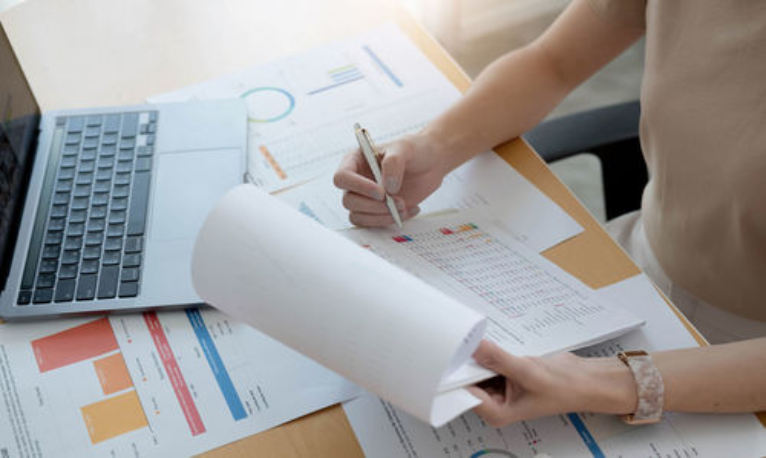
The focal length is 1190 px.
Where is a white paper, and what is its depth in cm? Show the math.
Position in the image: (330, 103)
Edge pixels: (149, 100), (443, 75)
Size in pixels = sqrt((443 - 149)**2 + (100 - 75)**2) = 295 px
Actual size ~ 27.7 cm
Distance from the camera = focal length * actual size / size in pixels = 1190 * 27.7 / 295 = 111.7 cm
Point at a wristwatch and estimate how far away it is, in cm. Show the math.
Position in the image: (644, 388)
Edge pixels: (638, 350), (650, 423)
Size in pixels = sqrt((650 - 638)**2 + (423 - 350)**2) = 74 px
Actual size ~ 5.3 cm
Distance from the camera = focal length * actual size / size in pixels = 1190 * 5.3 / 74 = 85.2 cm
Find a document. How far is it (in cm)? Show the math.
Position in the image: (391, 300)
Edge pixels: (195, 261), (636, 325)
Size in pixels = sqrt((636 - 195)**2 + (325 - 261)**2) = 446 px
Actual size ~ 30.0 cm
Distance from the camera = focal length * actual size / size in pixels = 1190 * 30.0 / 446 = 80.0 cm
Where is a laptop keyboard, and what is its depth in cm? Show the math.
Position in the image: (92, 210)
Edge pixels: (66, 300), (120, 114)
Size in pixels = sqrt((120 - 66)**2 + (300 - 114)**2) = 194 px
Actual size ~ 16.1 cm
Distance from the camera = focal length * actual size / size in pixels = 1190 * 16.1 / 194 = 98.8 cm
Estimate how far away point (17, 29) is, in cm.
118.2
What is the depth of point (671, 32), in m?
0.985
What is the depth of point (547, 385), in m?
0.828
